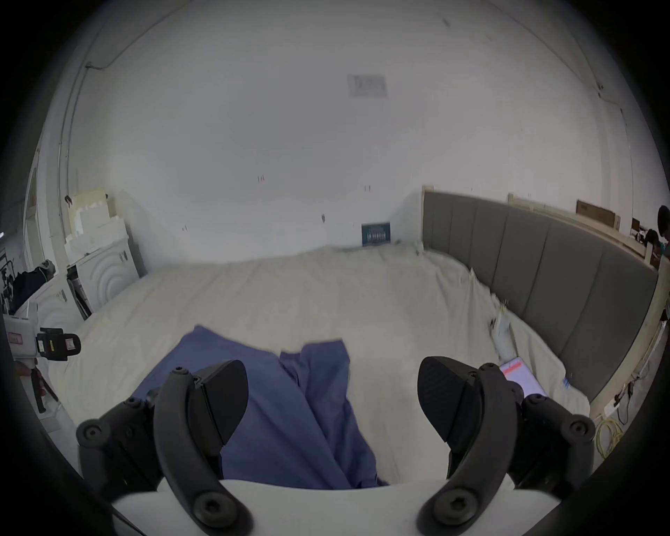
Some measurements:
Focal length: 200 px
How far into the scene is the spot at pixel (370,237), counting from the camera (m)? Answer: 1.189 meters
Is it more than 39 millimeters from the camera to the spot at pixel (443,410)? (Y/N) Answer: Y
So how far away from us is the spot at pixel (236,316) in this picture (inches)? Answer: 23.0 inches
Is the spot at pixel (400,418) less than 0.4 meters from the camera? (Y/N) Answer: Y
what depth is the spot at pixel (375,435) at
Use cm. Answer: 25.2 centimeters
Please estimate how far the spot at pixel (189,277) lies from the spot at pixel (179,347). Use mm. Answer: 652 millimeters
